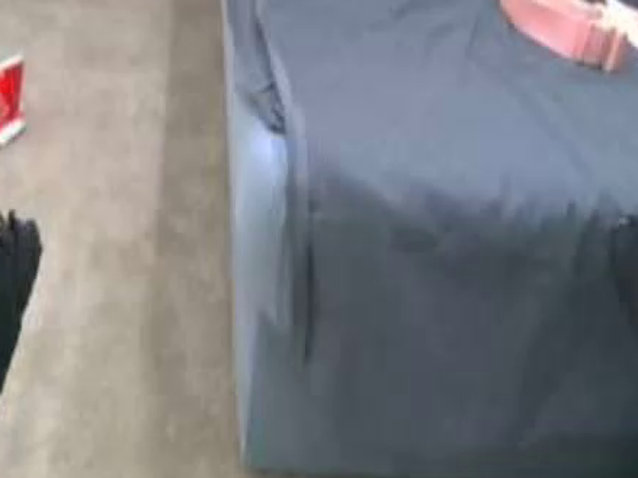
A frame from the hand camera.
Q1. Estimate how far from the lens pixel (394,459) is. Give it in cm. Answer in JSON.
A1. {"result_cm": 76}

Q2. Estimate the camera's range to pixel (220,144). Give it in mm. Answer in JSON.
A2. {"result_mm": 1293}

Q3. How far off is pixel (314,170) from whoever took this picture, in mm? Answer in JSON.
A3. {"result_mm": 578}

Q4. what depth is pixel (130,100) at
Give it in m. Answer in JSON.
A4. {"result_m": 1.36}

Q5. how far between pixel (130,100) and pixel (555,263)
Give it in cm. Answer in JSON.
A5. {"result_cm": 96}

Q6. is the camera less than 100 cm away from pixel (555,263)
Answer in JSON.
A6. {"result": true}

